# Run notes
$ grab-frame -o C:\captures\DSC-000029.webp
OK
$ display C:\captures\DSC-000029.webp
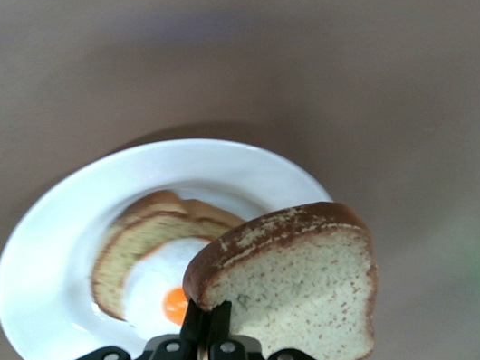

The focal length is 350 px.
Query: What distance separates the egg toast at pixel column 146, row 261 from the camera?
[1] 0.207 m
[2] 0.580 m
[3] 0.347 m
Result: 1
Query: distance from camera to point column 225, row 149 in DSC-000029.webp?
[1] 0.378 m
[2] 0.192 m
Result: 2
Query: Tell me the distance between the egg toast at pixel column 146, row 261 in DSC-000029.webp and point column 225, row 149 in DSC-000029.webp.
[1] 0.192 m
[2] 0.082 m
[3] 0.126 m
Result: 2
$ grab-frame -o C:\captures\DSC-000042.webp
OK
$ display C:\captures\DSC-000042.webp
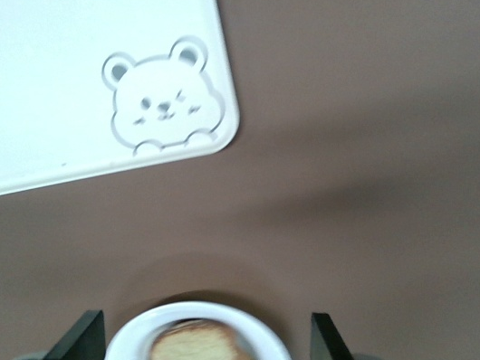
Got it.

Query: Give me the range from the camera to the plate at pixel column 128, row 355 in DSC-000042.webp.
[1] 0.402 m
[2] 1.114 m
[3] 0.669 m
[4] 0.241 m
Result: 1
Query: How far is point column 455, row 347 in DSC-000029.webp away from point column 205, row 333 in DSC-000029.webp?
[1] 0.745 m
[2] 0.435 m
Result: 2
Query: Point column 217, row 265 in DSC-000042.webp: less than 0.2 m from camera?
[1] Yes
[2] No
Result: 2
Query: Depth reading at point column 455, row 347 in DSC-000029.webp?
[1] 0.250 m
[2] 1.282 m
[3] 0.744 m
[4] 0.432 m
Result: 4
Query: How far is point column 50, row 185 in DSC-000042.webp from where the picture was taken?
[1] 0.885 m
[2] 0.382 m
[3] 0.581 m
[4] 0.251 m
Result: 2
